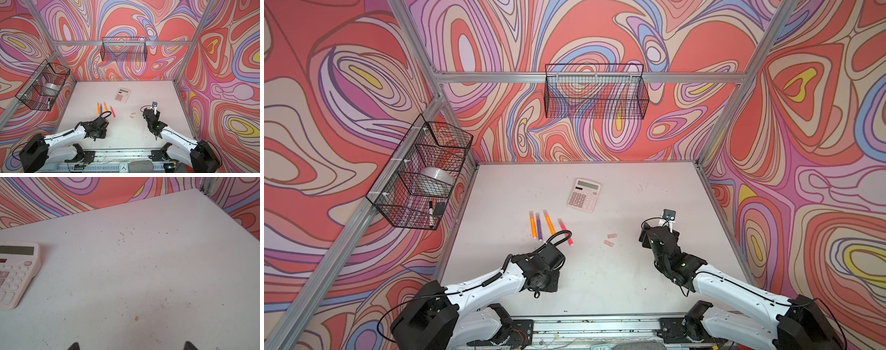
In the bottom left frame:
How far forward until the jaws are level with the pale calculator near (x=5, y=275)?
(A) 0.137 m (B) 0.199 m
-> B
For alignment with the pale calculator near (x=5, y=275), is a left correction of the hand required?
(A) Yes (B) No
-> A
